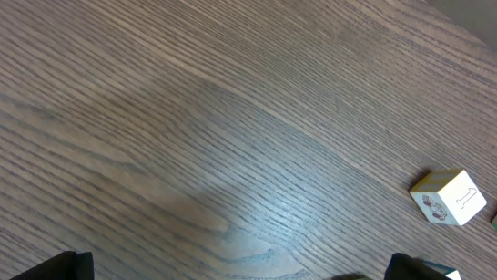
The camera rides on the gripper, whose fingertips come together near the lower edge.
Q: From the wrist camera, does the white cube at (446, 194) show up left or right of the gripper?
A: right
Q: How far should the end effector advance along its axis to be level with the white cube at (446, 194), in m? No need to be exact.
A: 0.11
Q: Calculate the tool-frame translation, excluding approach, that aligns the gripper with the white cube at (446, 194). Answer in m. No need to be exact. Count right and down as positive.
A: [0.16, 0.04]
